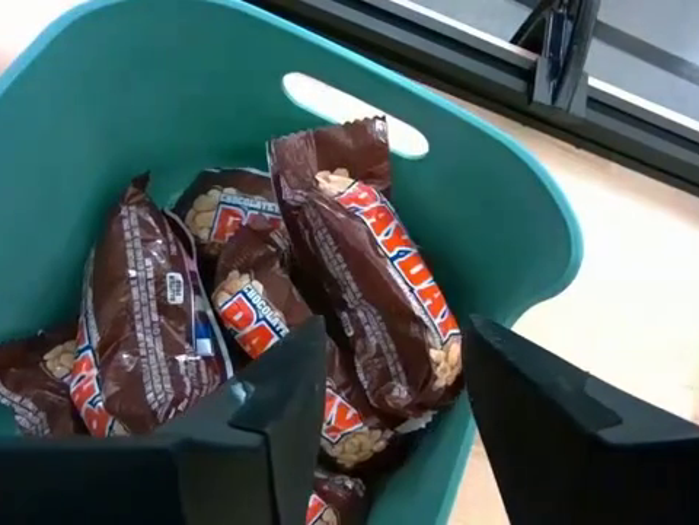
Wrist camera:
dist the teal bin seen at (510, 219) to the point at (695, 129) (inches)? 6.2
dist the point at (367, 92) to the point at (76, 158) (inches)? 3.3
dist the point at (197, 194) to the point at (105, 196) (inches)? 1.2
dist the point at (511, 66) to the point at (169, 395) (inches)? 7.7
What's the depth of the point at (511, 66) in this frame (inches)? 8.5
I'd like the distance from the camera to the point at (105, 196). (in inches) 6.0
